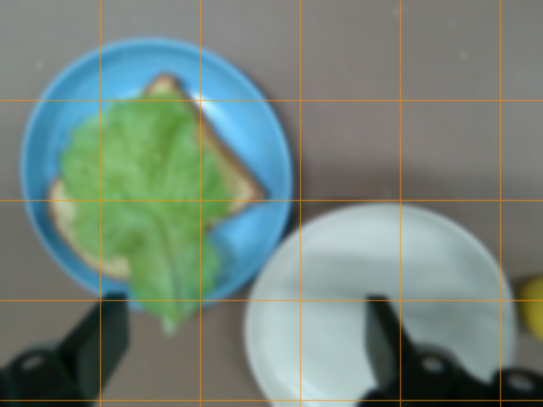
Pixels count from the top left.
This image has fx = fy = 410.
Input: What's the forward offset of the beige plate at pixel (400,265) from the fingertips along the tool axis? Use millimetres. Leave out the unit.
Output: 143
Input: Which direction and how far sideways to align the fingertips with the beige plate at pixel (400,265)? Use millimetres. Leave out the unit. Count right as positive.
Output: 108
